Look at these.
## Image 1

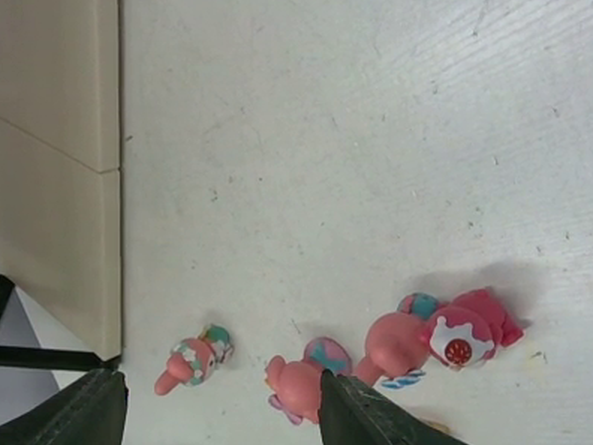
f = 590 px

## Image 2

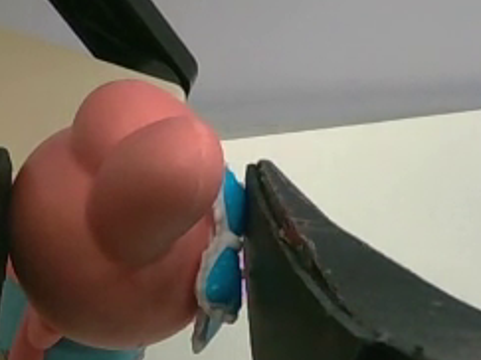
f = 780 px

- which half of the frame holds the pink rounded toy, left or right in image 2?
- left
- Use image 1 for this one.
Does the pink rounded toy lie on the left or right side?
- right
